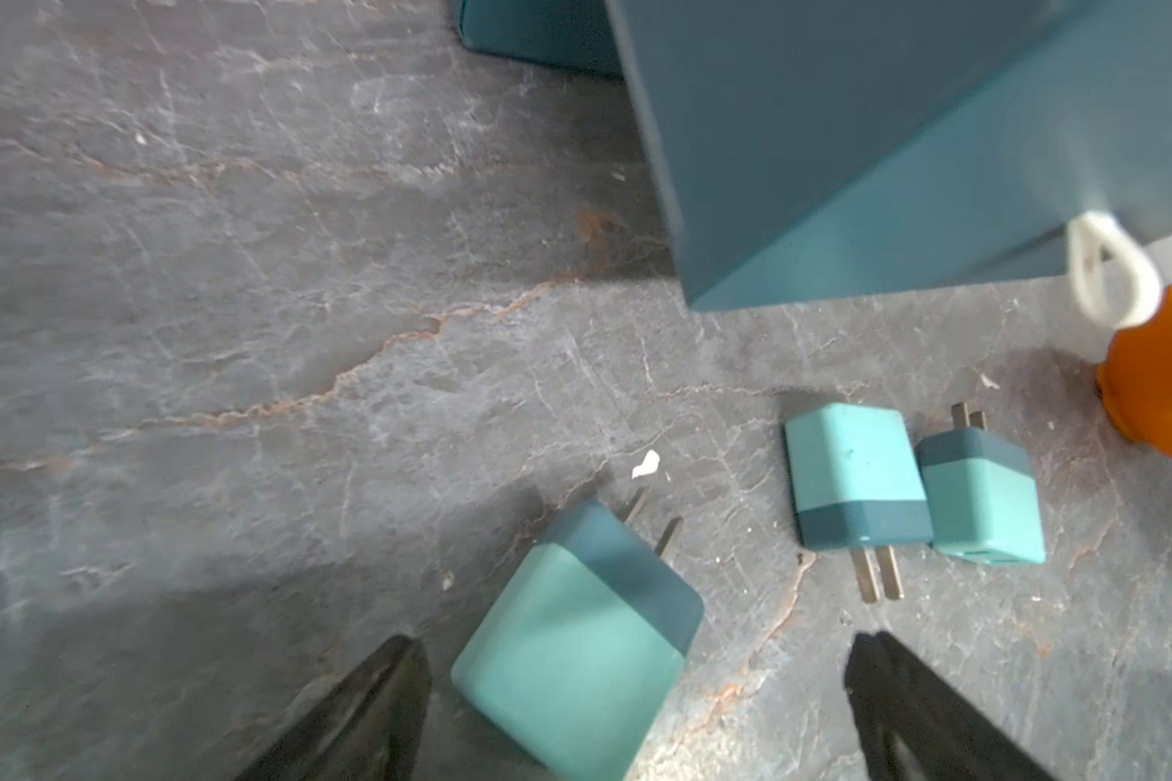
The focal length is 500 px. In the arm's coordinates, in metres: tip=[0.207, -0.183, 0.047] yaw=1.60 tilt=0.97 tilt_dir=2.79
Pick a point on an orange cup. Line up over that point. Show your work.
Orange cup: at (1166, 390)
Going straight down, the gripper lands at: (601, 648)
Offset right in the image ≈ 0.348 m
Offset up in the image ≈ 0.112 m
Image right, in the arm's axes = (cos(yaw), sin(yaw)) = (cos(1.60), sin(1.60)) = (-0.029, 1.000)
Image up, in the arm's axes = (-sin(yaw), cos(yaw)) = (-1.000, -0.029)
Move = offset right * image right + offset up * image up = 0.348 * (-0.029, 1.000) + 0.112 * (-1.000, -0.029) = (-0.122, 0.345) m
Target = tip + move = (0.207, -0.183) + (-0.122, 0.345) = (0.085, 0.162) m
Length of the move = sqrt((-0.122)^2 + 0.345^2) = 0.366 m
Lined up already (within 0.02 m)? 0.366 >= 0.02, so no
